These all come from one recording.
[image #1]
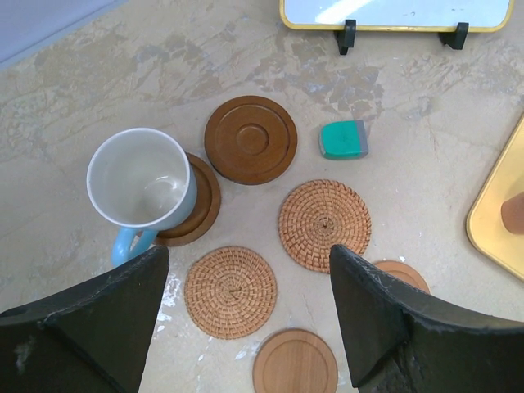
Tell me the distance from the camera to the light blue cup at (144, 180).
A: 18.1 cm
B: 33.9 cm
B: 33.9 cm
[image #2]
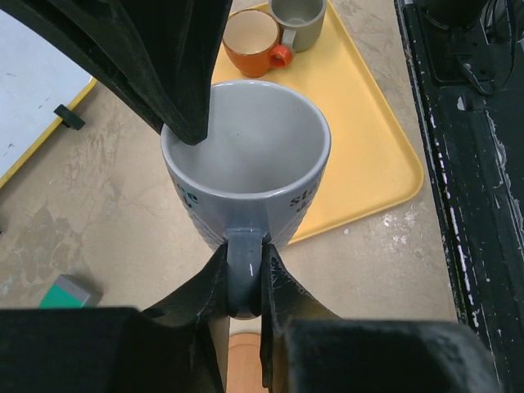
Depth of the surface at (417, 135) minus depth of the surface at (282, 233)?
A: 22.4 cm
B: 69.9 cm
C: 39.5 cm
A: 22.4 cm
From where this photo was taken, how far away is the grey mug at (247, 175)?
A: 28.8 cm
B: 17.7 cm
B: 17.7 cm
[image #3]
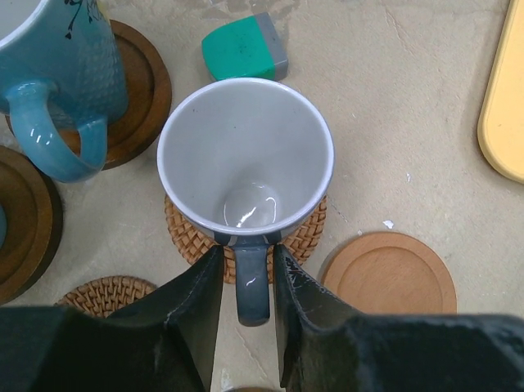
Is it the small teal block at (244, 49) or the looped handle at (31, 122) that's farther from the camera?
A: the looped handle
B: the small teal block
B: the small teal block
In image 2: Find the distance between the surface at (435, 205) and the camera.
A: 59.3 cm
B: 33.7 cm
B: 33.7 cm
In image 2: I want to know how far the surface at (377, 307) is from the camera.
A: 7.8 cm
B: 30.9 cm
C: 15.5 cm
B: 30.9 cm
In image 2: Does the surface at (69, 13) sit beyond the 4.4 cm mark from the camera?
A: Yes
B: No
A: Yes
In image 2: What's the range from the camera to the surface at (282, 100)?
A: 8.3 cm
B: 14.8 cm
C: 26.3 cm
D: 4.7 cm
B: 14.8 cm
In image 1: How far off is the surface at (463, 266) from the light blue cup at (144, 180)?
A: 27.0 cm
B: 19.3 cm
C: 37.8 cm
C: 37.8 cm
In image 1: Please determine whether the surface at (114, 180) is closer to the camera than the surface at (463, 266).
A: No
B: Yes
B: Yes
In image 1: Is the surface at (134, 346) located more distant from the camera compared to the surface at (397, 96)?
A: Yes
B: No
B: No
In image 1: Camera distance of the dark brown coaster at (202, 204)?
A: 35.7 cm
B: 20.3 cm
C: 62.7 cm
A: 35.7 cm
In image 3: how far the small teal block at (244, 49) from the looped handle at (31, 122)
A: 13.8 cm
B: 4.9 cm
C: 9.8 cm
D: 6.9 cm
A: 13.8 cm
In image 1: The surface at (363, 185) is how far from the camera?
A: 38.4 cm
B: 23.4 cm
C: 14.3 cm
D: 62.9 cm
A: 38.4 cm
